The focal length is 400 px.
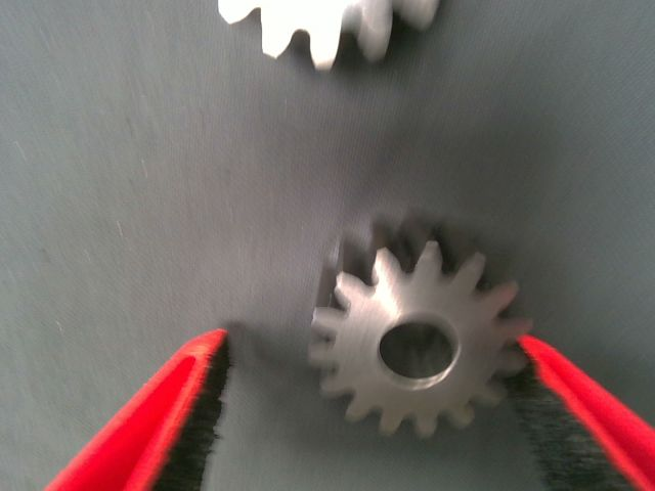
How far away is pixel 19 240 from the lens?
0.099 m

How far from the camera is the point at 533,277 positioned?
97 mm

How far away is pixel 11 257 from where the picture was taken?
10.1cm

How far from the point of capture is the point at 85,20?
3.21 inches

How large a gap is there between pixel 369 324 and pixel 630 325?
0.242 ft

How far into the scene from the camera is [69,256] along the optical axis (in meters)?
0.100

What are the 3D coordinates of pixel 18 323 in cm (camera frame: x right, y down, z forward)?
(-8.6, 2.0, 10.7)

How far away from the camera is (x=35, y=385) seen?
11.4 centimetres

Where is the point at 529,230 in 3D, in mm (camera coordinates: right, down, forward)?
(47, -5, 93)

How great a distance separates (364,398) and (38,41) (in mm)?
102

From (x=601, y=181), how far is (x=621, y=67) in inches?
0.93

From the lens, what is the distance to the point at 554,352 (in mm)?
82

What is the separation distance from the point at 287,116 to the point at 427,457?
104 mm

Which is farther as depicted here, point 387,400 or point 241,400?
point 241,400

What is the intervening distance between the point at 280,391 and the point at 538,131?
0.302 feet

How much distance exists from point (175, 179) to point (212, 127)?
0.60 inches

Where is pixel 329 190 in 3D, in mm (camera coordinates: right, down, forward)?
(0, -14, 91)

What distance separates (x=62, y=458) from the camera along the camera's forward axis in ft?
0.405

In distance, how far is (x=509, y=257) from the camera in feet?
0.312

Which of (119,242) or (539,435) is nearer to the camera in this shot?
(539,435)
